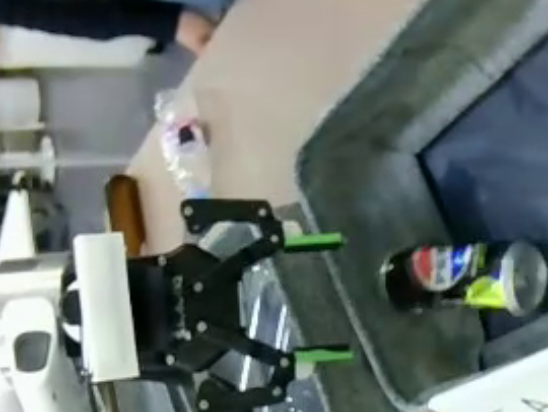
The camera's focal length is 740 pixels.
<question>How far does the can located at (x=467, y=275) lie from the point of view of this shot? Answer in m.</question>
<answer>approximately 0.493 m</answer>
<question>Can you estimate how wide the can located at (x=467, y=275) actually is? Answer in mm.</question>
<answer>approximately 41 mm</answer>
